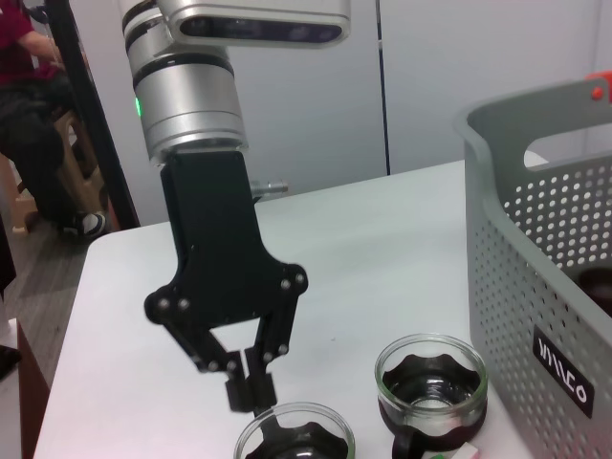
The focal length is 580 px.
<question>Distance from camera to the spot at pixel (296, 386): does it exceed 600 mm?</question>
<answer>No</answer>
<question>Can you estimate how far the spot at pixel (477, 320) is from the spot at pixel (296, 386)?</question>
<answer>151 mm</answer>
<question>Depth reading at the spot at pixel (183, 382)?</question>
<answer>488 mm</answer>
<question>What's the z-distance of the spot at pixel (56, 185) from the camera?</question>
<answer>2257 mm</answer>
